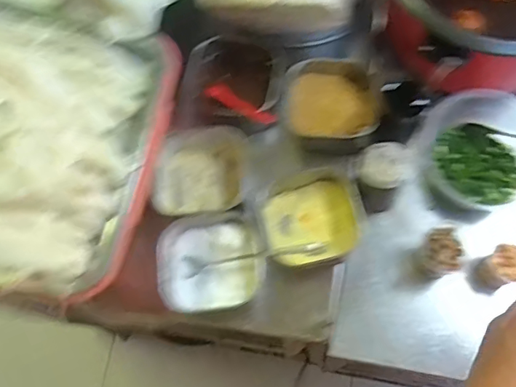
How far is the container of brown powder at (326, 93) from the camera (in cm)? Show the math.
Edge pixels: (280, 109), (382, 109)
True span ≈ 12.4 cm
Span in the image = 382 − 280 = 102 px
Focal length ≈ 510 px
Depth = focal length × true span / span in the image = 510 × 12.4 / 102 = 62.0 cm
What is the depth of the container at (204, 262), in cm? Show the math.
Edge pixels: (156, 262), (266, 262)
True span ≈ 12.0 cm
Span in the image = 266 − 156 = 110 px
Depth = focal length × true span / span in the image = 510 × 12.0 / 110 = 55.6 cm
